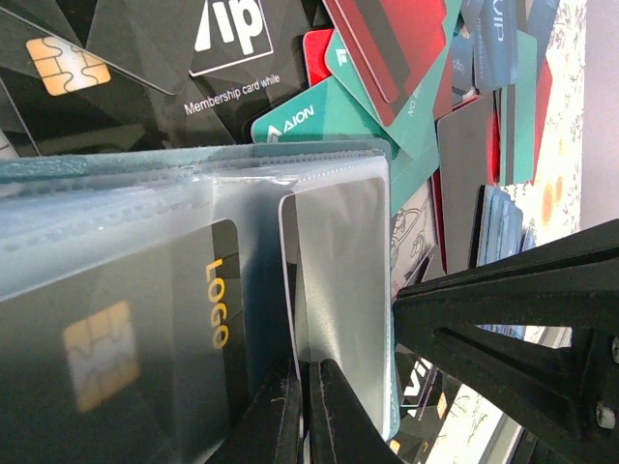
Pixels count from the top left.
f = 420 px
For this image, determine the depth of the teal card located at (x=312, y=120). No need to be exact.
Approximately 0.11 metres.

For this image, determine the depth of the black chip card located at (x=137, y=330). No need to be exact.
Approximately 0.07 metres.

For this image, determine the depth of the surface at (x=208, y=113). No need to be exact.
Approximately 0.09 metres.

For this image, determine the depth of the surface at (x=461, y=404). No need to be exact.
Approximately 0.22 metres.

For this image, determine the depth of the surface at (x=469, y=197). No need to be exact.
Approximately 0.20 metres.

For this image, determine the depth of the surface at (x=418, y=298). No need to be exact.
Approximately 0.14 metres.

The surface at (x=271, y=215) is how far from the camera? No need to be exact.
Approximately 0.09 metres.

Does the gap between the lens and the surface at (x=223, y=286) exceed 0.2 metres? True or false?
False.

